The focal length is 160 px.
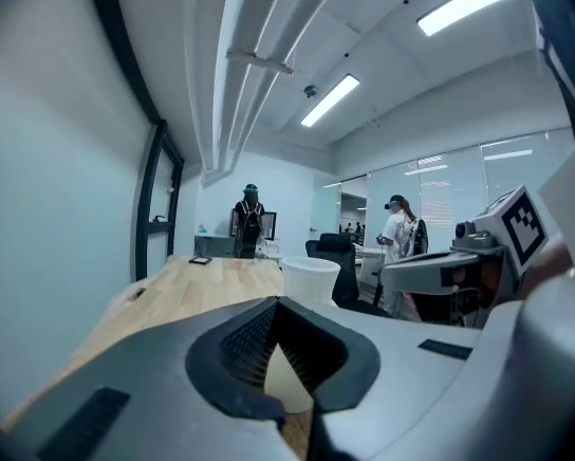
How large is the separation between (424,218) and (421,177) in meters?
0.721

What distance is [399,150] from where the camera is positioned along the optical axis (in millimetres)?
2560

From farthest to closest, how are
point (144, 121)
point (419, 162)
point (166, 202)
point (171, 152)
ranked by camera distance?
point (419, 162), point (166, 202), point (171, 152), point (144, 121)

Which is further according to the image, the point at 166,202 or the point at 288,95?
the point at 288,95

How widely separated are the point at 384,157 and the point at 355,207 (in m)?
1.764

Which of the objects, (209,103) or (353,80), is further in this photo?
(353,80)

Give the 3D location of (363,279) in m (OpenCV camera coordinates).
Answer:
(1.679, 1.102, 3.334)

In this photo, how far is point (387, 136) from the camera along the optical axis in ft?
8.948

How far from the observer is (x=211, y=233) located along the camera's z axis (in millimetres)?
2946

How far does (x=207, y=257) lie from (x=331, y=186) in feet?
12.402

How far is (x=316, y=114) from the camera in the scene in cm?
221.0

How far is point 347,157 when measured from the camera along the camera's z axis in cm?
383.6

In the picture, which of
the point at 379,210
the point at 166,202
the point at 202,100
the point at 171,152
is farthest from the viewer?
the point at 379,210

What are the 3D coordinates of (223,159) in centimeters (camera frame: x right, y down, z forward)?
(-104.3, -117.0, 233.5)

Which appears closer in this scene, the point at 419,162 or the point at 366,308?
the point at 366,308

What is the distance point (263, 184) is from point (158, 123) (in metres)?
2.520

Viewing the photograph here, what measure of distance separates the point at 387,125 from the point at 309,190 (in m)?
2.313

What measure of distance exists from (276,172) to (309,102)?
1634 millimetres

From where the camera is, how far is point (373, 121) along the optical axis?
2.826m

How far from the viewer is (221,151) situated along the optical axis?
2.054m

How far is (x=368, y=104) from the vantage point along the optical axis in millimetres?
2391

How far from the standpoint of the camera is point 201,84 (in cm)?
82.0

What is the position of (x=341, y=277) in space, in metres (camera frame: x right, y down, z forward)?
(0.516, 0.448, 1.457)
